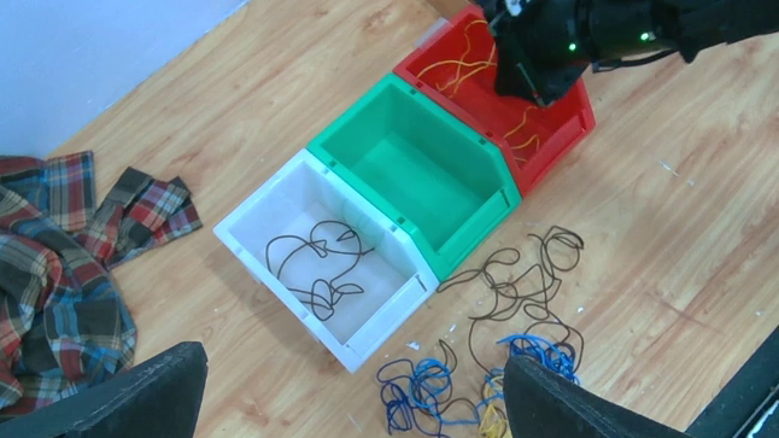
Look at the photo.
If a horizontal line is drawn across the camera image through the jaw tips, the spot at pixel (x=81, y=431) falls below it.
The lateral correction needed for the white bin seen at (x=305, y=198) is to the left.
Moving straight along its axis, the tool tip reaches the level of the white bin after 346mm.
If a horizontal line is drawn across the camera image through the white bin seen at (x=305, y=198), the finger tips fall below it.
